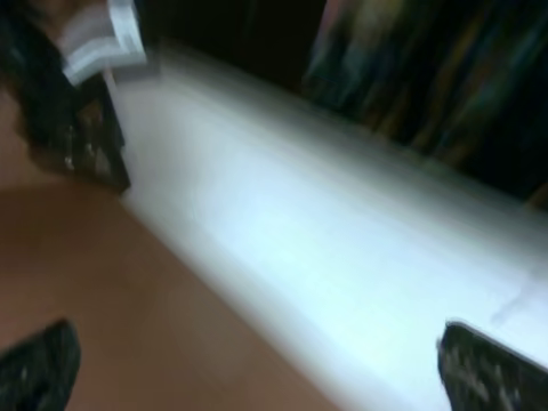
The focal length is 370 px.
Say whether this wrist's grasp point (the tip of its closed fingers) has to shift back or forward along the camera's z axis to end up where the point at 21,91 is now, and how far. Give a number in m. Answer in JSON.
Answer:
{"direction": "forward", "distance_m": 0.200}

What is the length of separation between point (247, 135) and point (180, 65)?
0.963ft

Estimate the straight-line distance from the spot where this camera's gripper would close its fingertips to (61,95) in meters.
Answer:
0.308

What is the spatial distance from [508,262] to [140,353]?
59.5cm

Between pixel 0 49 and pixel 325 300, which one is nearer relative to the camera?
pixel 0 49

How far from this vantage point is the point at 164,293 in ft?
2.552

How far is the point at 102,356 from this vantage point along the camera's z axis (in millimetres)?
616

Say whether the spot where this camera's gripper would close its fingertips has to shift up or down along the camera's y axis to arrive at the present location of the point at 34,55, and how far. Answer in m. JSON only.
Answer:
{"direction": "up", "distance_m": 0.157}

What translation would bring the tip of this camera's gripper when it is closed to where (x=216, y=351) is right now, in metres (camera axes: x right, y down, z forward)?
(-0.106, 0.240, 0.601)

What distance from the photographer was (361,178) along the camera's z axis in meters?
0.609

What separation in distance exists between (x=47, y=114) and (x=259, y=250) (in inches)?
20.92

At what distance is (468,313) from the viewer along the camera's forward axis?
1.754 feet

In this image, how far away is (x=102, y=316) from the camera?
0.681m

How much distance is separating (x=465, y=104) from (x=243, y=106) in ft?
1.315

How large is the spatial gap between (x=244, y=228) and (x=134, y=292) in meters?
0.264

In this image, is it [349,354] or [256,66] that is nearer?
[349,354]

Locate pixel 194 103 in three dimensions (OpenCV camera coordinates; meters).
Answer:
(-0.175, -0.225, 0.809)

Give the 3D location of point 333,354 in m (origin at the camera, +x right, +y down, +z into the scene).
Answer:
(0.114, 0.285, 0.711)

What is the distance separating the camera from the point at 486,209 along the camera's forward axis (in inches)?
21.91

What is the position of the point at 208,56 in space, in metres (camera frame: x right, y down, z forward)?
(-0.156, -0.353, 0.870)

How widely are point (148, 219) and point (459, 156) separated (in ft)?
2.456

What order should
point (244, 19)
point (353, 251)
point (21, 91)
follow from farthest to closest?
1. point (244, 19)
2. point (353, 251)
3. point (21, 91)

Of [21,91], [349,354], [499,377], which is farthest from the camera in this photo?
[349,354]

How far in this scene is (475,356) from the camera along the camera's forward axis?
81mm

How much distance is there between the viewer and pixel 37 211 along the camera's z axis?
0.877m

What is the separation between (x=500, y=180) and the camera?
0.557 metres

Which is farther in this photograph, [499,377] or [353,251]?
[353,251]
